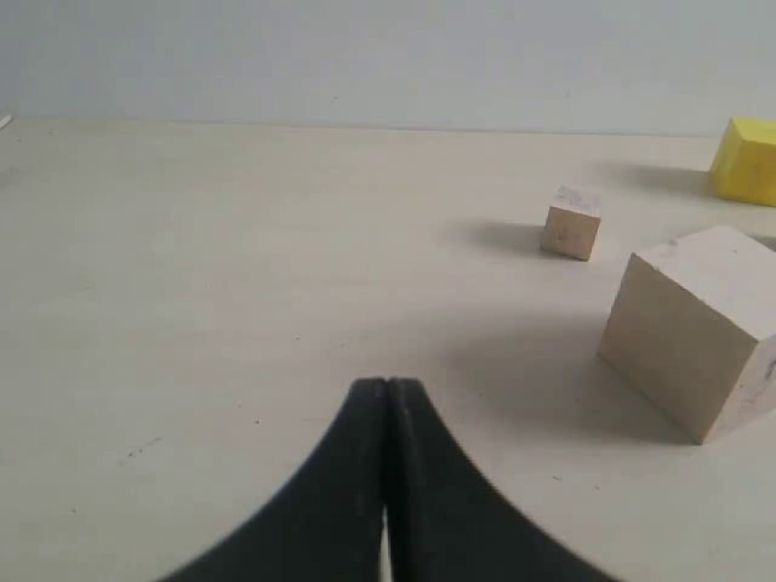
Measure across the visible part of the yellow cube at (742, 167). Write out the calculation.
Physical size ~ 8.2 cm
Edge pixels: (742, 117), (742, 201)
Size in the image = 201 - 117 = 84 px
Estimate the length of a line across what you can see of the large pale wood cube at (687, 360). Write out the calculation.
Physical size ~ 11.3 cm
Edge pixels: (687, 235), (687, 433)
Size in the image = 433 - 235 = 198 px
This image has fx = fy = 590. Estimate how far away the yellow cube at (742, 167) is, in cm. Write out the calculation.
Distance from the camera = focal length * physical size / size in the image = 590 * 8.2 / 84 = 57.6 cm
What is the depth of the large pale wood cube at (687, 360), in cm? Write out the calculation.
Distance from the camera = focal length * physical size / size in the image = 590 * 11.3 / 198 = 33.7 cm
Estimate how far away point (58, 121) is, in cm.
64.1
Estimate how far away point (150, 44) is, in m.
0.608
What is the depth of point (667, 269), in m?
0.327
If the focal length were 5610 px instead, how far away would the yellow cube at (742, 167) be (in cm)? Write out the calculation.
Distance from the camera = focal length * physical size / size in the image = 5610 * 8.2 / 84 = 547.6 cm
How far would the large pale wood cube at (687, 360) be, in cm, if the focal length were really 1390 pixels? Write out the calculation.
Distance from the camera = focal length * physical size / size in the image = 1390 * 11.3 / 198 = 79.3 cm
